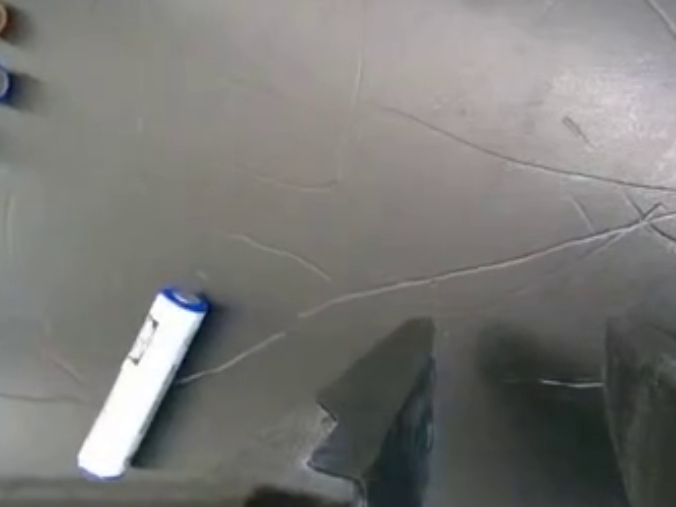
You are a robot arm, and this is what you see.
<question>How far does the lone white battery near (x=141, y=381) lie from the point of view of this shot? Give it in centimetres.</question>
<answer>14.8</answer>
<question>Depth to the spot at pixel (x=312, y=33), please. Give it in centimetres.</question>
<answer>14.7</answer>
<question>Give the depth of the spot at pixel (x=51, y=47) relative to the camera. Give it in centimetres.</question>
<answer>18.6</answer>
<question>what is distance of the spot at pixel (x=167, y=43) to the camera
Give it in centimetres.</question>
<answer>16.7</answer>
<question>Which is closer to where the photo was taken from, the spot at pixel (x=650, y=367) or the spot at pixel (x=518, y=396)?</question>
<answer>spot at pixel (x=650, y=367)</answer>
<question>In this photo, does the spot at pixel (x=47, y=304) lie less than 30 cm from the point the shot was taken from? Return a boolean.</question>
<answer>true</answer>
